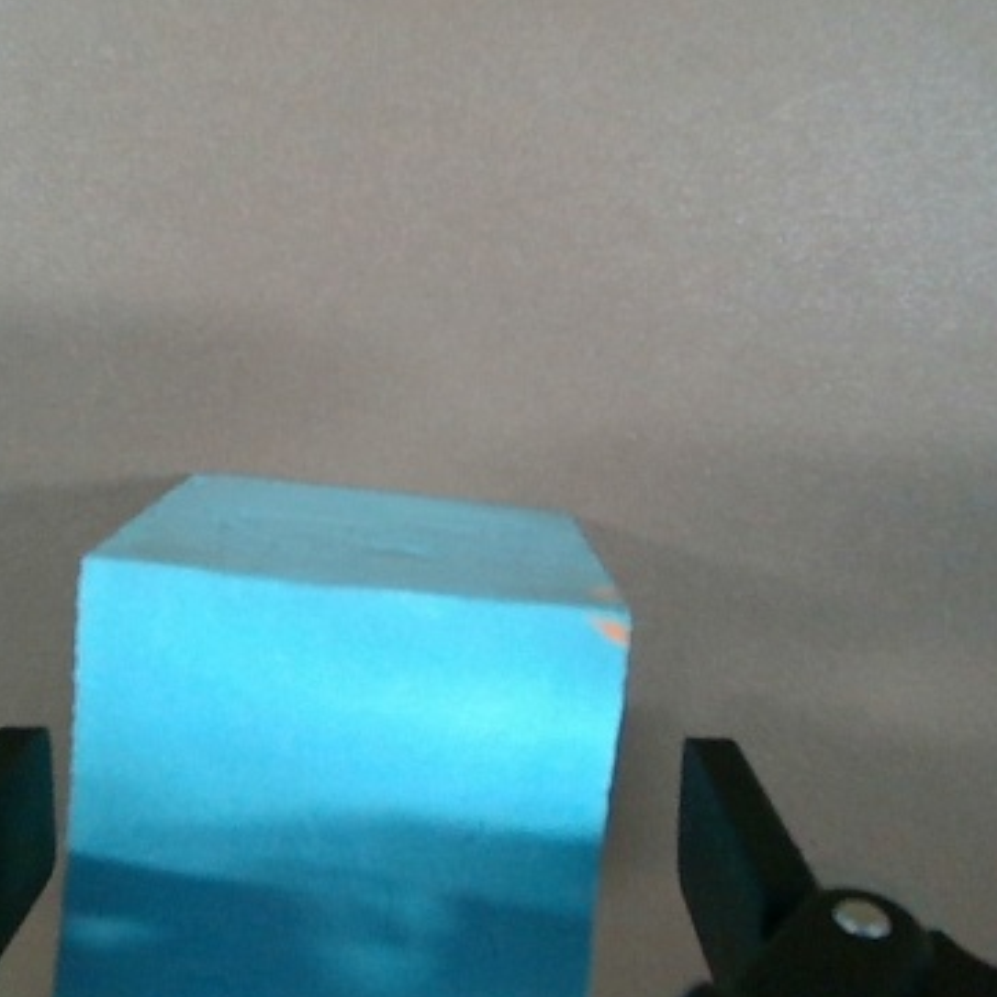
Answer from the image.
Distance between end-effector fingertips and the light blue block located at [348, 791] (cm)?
Something like 5.4 cm.
